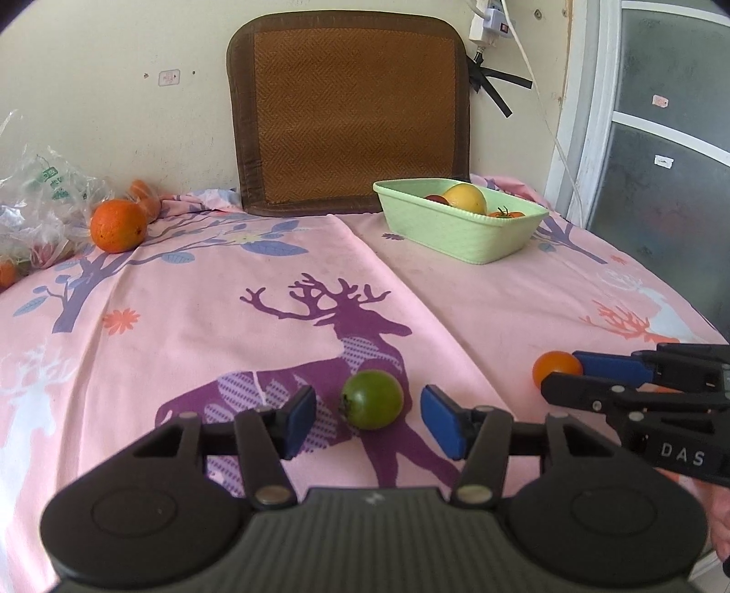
[request] Planning a pinch grasp on the small green fruit located at (371, 402): how wide is it (centimeters)?
[reply] about 2.9 cm
[request] How far is the brown woven cushion from where the picture was taken (centimeters)?
[reply] about 44.0 cm
[request] Camera-to-small green fruit located at (371, 402) range (centimeters)?
[reply] about 14.6 cm
[request] Guess how far the light green basket is from the lens. (Unit: centimeters)
[reply] about 30.4 cm
